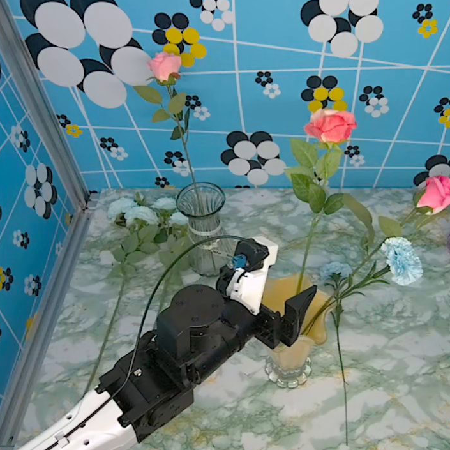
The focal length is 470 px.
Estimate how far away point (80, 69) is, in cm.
99.4
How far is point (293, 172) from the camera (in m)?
0.787
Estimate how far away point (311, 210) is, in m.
0.771
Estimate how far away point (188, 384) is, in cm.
52.3
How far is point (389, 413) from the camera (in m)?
0.878
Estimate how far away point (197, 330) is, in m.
0.489
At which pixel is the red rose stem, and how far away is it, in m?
(326, 129), 0.737 m
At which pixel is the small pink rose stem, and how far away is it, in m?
(436, 195), 0.630 m
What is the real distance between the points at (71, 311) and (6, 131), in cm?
39.3
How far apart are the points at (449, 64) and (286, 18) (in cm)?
36.0
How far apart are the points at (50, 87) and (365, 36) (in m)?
0.679
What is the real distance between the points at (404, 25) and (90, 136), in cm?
74.7
